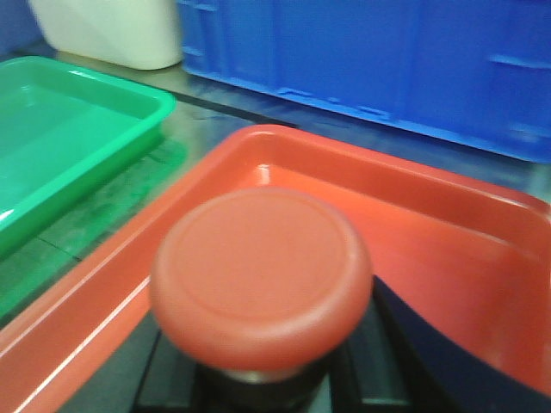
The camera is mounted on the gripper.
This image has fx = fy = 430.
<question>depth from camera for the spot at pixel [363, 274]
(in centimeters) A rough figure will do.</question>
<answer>The spot at pixel [363, 274] sits about 8 centimeters away.</answer>
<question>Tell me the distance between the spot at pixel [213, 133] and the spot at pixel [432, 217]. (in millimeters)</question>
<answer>The distance is about 222 millimeters.</answer>
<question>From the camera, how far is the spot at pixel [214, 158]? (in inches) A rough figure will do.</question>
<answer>About 13 inches.</answer>
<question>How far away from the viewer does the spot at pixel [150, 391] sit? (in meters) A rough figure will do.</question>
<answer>Approximately 0.07 meters.</answer>
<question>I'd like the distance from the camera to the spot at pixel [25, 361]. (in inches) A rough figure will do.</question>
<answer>Roughly 9 inches.</answer>
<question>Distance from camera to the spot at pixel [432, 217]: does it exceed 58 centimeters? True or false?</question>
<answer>false</answer>
